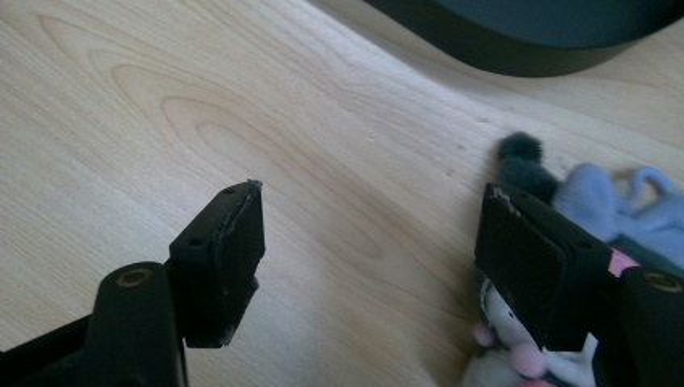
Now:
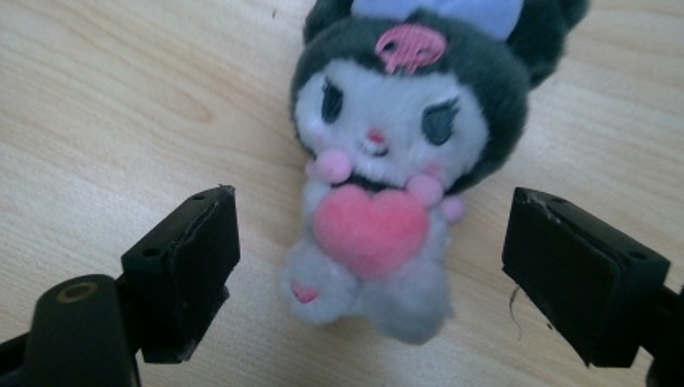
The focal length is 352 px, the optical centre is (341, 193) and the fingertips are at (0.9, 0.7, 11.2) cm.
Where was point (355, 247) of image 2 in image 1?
out of view
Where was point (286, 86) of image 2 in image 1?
[450, 237]
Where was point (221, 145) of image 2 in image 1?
[385, 281]
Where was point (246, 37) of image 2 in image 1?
[421, 189]
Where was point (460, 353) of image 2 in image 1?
out of view
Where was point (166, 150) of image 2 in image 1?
[336, 277]
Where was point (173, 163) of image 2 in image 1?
[339, 289]
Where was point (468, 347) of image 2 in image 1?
out of view
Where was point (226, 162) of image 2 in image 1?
[387, 296]
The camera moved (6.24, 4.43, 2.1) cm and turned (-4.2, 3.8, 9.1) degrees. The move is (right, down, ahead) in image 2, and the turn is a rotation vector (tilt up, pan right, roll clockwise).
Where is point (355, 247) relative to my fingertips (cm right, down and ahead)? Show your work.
Same point in image 1: out of view, so can't triangulate
Depth by eye ≈ 9.5 cm
Right of the camera = (x - centre x) * depth / focal length = (355 - 341) * 9.5 / 352 = 0.4 cm
Down from the camera = (y - centre y) * depth / focal length = (247 - 193) * 9.5 / 352 = 1.5 cm
From the fingertips = (right, down, depth) - fingertips = (0.4, 1.5, 9.5) - (0.9, 0.7, 11.2) = (-0.5, 0.8, -1.7) cm
Between the fingers? yes
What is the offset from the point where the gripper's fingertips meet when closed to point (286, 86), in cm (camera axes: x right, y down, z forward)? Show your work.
Same point in image 1: (450, 237)
Lens distortion: small
Without the rotation = (450, 237) rotated by (4.2, -3.8, -9.1) degrees = (428, 195)
Disparity in x = 428 - 286 = 142 px
Pixels from centre = 428 - 341 = 87 px
Depth = (focal length * move right - pixels from centre * move ahead) / disparity = (352 * 6.24 - 87 * 2.1) / 142 = (2196.48 - 182.7) / 142 = 2013.78 / 142 = 14.2 cm
Right of the camera = (x - centre x) * depth / focal length = (286 - 341) * 14.2 / 352 = -2.2 cm
Down from the camera = (y - centre y) * depth / focal length = (86 - 193) * 14.2 / 352 = -4.3 cm
From the fingertips = (right, down, depth) - fingertips = (-2.2, -4.3, 14.2) - (0.9, 0.7, 11.2) = (-3.1, -5.0, 3.0) cm
Between the fingers? no
